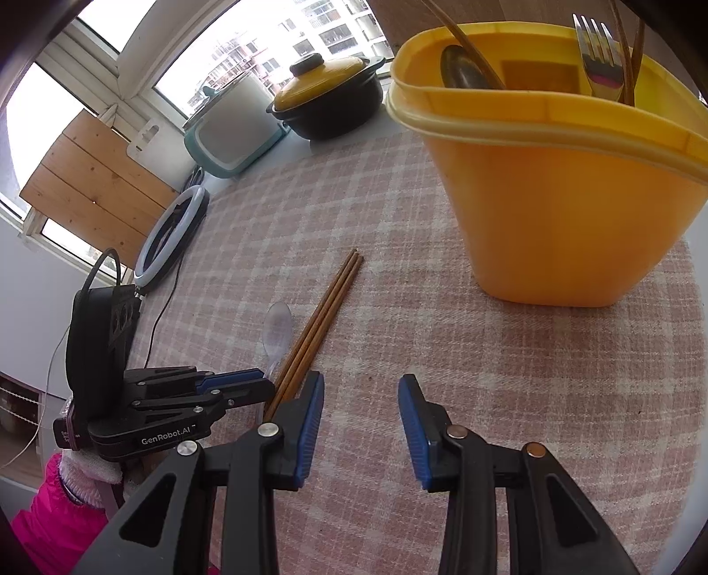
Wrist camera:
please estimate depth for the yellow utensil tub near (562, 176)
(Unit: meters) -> About 0.052 m.
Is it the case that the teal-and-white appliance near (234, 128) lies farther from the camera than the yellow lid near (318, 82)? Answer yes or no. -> Yes.
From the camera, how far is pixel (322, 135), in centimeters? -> About 33.1 cm.
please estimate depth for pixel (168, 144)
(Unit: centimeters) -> About 51.1 cm.
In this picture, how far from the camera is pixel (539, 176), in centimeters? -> About 5.7 cm.
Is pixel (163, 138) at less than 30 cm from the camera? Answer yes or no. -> No.
